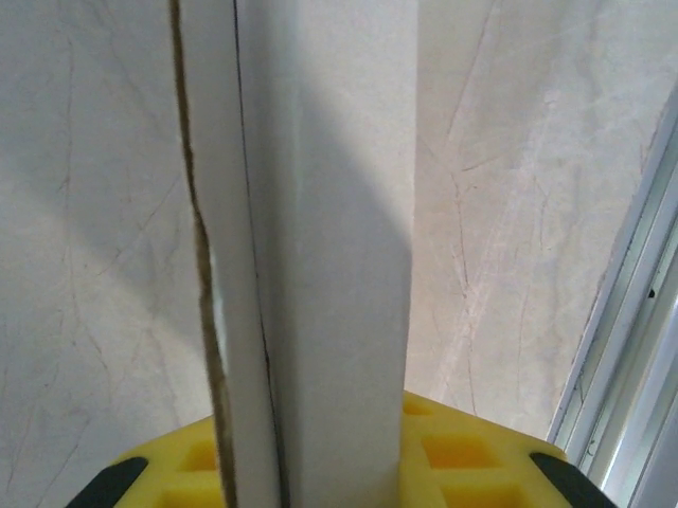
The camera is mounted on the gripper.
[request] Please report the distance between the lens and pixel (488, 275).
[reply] 7.7 inches
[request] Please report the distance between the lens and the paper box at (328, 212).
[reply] 2.1 inches
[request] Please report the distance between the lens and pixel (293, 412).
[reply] 2.2 inches
